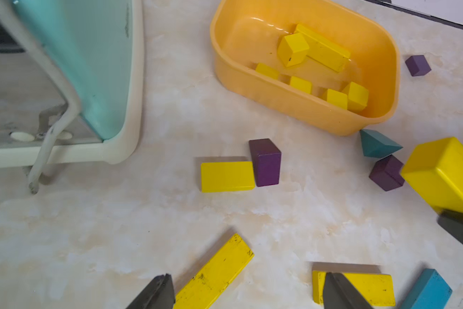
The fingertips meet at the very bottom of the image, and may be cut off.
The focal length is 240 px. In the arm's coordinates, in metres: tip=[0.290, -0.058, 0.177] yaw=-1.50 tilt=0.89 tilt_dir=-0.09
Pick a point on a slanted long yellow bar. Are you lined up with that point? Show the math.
Slanted long yellow bar: at (213, 282)
Spot straight below the gripper: (217, 273)
Error right in the picture ≈ -0.003 m
Error up in the picture ≈ -0.007 m
Picture right, in the arm's axes = (cos(yaw), sin(yaw)) = (cos(-1.50), sin(-1.50)) = (0.071, -0.997)
Picture up, in the arm's axes = (-sin(yaw), cos(yaw)) = (0.997, 0.071)
Move = error right * picture right + error up * picture up = -0.003 * (0.071, -0.997) + (-0.007) * (0.997, 0.071) = (-0.007, 0.002) m
Target = tip + move = (0.290, -0.058) + (-0.007, 0.002) = (0.283, -0.056) m
Distance to move = sqrt((-0.007)^2 + 0.002^2) = 0.007 m
Lined up (within 0.02 m)? 0.007 < 0.02, so yes
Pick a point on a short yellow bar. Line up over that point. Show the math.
Short yellow bar: at (227, 176)
Spot straight below the gripper: (217, 273)
Error right in the picture ≈ 0.008 m
Error up in the picture ≈ 0.094 m
Picture right, in the arm's axes = (cos(yaw), sin(yaw)) = (cos(-1.50), sin(-1.50)) = (0.071, -0.997)
Picture up, in the arm's axes = (-sin(yaw), cos(yaw)) = (0.997, 0.071)
Move = error right * picture right + error up * picture up = 0.008 * (0.071, -0.997) + 0.094 * (0.997, 0.071) = (0.094, -0.001) m
Target = tip + move = (0.290, -0.058) + (0.094, -0.001) = (0.384, -0.059) m
Distance to move = sqrt(0.094^2 + (-0.001)^2) = 0.094 m
Lined up before moving (within 0.02 m)? 0.094 >= 0.02, so no
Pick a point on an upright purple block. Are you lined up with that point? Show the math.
Upright purple block: at (265, 163)
Spot straight below the gripper: (217, 273)
Error right in the picture ≈ 0.051 m
Error up in the picture ≈ 0.109 m
Picture right, in the arm's axes = (cos(yaw), sin(yaw)) = (cos(-1.50), sin(-1.50)) = (0.071, -0.997)
Picture up, in the arm's axes = (-sin(yaw), cos(yaw)) = (0.997, 0.071)
Move = error right * picture right + error up * picture up = 0.051 * (0.071, -0.997) + 0.109 * (0.997, 0.071) = (0.112, -0.043) m
Target = tip + move = (0.290, -0.058) + (0.112, -0.043) = (0.402, -0.101) m
Distance to move = sqrt(0.112^2 + (-0.043)^2) = 0.120 m
Lined up (within 0.02 m)? 0.120 >= 0.02, so no
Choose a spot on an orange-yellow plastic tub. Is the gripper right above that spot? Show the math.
Orange-yellow plastic tub: at (290, 110)
Spot straight below the gripper: (217, 273)
Error right in the picture ≈ 0.087 m
Error up in the picture ≈ 0.178 m
Picture right, in the arm's axes = (cos(yaw), sin(yaw)) = (cos(-1.50), sin(-1.50)) = (0.071, -0.997)
Picture up, in the arm's axes = (-sin(yaw), cos(yaw)) = (0.997, 0.071)
Move = error right * picture right + error up * picture up = 0.087 * (0.071, -0.997) + 0.178 * (0.997, 0.071) = (0.184, -0.074) m
Target = tip + move = (0.290, -0.058) + (0.184, -0.074) = (0.474, -0.132) m
Distance to move = sqrt(0.184^2 + (-0.074)^2) = 0.198 m
Lined up (within 0.02 m)? 0.198 >= 0.02, so no
